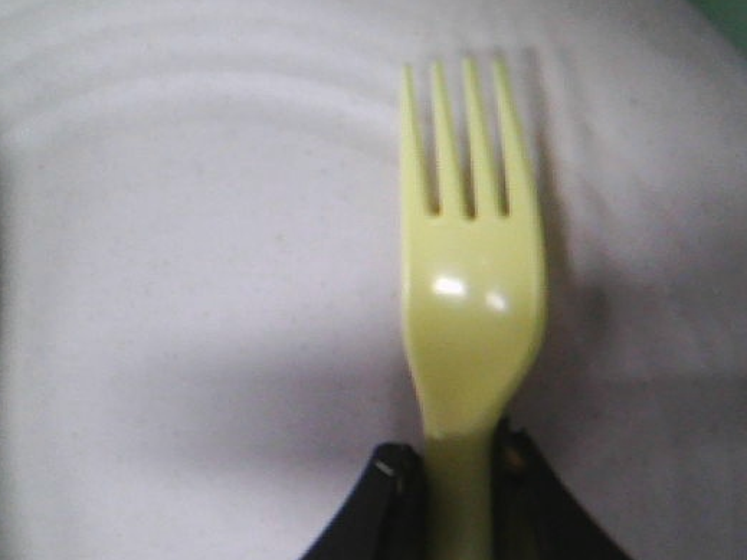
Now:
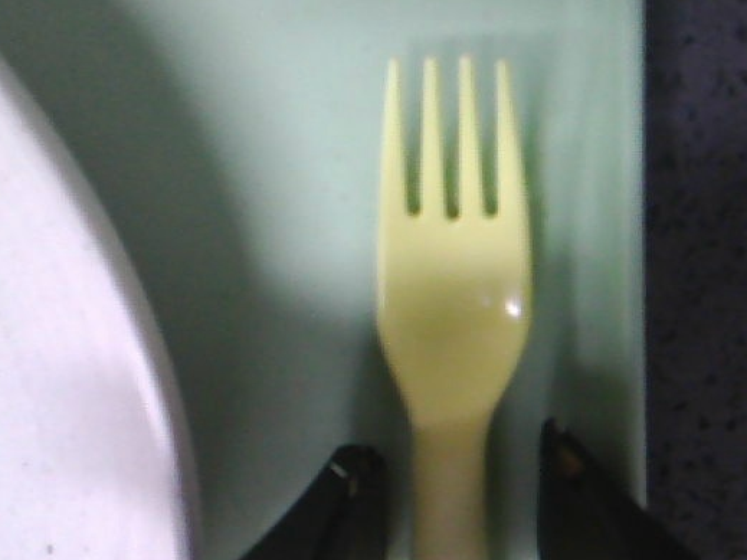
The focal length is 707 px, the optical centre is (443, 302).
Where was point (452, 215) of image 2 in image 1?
moved
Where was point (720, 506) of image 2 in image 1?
out of view
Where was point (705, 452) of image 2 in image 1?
out of view
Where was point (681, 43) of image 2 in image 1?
out of view
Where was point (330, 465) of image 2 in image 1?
on the gripper
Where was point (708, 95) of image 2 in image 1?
out of view
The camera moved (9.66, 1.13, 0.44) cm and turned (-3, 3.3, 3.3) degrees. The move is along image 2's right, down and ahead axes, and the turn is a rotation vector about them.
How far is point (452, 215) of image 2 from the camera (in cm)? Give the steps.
Same point in image 1: it moved, so can't triangulate
Estimated depth: about 11.2 cm
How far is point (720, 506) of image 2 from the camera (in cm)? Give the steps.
Same point in image 1: out of view, so can't triangulate
Estimated depth: about 12.5 cm
